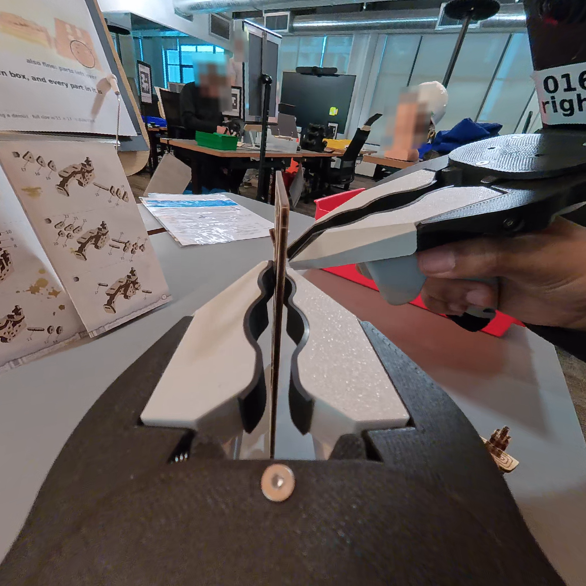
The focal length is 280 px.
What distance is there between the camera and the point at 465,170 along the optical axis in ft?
0.523

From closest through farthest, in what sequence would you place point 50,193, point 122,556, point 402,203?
point 122,556, point 402,203, point 50,193

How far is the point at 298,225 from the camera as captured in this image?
0.635 m

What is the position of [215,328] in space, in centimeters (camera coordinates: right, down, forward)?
(-2.5, 1.2, 9.0)

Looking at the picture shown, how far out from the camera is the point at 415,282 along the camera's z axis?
6.43 inches

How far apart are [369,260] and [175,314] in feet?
0.757

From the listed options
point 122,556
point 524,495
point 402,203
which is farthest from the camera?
point 524,495

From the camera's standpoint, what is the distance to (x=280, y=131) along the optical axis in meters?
3.510

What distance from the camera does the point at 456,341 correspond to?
0.333m

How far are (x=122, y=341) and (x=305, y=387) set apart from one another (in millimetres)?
242

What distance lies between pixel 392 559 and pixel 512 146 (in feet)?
0.652

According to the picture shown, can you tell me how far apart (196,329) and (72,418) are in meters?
0.171

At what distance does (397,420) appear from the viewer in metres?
0.066

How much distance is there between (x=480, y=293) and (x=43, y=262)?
12.46 inches

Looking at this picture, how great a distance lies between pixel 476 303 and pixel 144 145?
1.207ft

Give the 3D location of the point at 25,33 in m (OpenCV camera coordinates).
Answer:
(-0.225, -0.217, 0.224)

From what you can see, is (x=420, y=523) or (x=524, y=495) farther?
(x=524, y=495)

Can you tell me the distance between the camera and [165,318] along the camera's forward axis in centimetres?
28.9

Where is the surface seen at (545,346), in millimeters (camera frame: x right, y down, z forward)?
(304, 64, 351)

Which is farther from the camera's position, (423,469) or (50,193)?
(50,193)

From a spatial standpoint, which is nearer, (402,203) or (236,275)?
(402,203)

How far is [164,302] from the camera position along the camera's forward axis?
303mm

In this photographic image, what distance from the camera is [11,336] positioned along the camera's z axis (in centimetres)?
20.7
